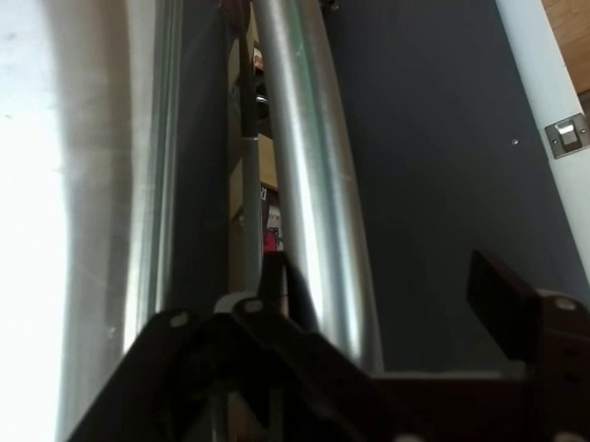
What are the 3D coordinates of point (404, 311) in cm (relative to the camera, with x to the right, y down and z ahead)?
(19.8, 16.4, 81.6)

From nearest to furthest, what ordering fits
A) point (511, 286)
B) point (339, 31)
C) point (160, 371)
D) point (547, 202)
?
1. point (160, 371)
2. point (511, 286)
3. point (547, 202)
4. point (339, 31)

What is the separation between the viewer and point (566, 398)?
0.08 m

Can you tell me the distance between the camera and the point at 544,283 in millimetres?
694

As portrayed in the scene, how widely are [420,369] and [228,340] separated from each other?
0.73 metres

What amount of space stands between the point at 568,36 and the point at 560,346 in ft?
7.24

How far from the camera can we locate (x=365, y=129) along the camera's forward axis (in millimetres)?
985

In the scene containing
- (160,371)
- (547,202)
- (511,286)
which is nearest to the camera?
(160,371)

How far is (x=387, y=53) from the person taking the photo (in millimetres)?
1008

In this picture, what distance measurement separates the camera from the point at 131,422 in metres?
0.08

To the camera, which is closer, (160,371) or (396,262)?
(160,371)

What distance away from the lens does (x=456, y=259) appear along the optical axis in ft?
2.57

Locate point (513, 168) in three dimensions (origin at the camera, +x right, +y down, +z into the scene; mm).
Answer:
(370, -89, 768)

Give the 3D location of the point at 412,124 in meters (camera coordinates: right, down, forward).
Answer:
(0.238, -0.196, 0.916)

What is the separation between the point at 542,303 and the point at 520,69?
0.85m

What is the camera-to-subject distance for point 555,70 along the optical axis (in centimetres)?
84.3

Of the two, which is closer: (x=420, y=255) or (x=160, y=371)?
(x=160, y=371)

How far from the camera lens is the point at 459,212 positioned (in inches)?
31.71

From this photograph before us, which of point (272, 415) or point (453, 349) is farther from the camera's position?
point (453, 349)

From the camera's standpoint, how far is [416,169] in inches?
34.68

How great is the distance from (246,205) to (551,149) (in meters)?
0.57

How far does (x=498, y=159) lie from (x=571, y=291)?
24.8 cm

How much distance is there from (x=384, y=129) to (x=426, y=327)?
1.369ft
